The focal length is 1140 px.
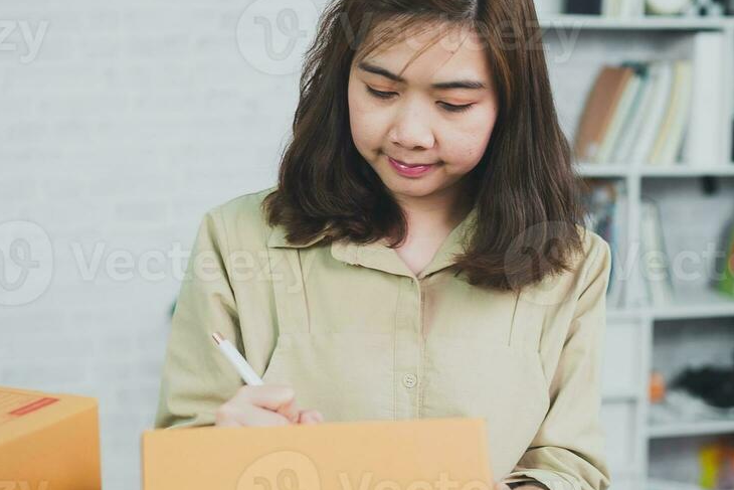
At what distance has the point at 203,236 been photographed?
5.11 feet

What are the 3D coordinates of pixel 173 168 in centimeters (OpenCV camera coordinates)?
(-54, -21, 319)

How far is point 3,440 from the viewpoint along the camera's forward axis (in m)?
1.03

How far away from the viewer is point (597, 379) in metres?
1.56

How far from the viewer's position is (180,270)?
322 cm

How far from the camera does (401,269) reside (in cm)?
150

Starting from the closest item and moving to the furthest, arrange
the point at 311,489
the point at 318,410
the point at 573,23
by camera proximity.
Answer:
the point at 311,489 → the point at 318,410 → the point at 573,23

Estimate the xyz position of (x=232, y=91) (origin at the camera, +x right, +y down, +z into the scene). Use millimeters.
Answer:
(-375, -428, 3203)

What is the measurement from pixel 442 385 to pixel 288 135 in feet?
5.46

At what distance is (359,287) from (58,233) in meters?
1.81

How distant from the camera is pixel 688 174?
3317mm

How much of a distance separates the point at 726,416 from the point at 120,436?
176 cm

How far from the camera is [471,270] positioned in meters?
1.50

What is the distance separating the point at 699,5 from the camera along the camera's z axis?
10.8ft

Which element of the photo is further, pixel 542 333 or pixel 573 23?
pixel 573 23

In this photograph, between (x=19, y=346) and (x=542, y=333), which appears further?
(x=19, y=346)

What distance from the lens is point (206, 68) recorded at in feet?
10.4

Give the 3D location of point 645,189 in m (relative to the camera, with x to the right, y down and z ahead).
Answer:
(0.84, -0.17, 3.49)

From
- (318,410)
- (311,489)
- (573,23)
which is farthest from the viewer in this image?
(573,23)

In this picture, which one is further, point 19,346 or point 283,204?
point 19,346

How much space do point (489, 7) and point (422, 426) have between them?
0.60 m

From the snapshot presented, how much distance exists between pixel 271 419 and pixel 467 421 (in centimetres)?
21

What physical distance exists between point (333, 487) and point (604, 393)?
236cm
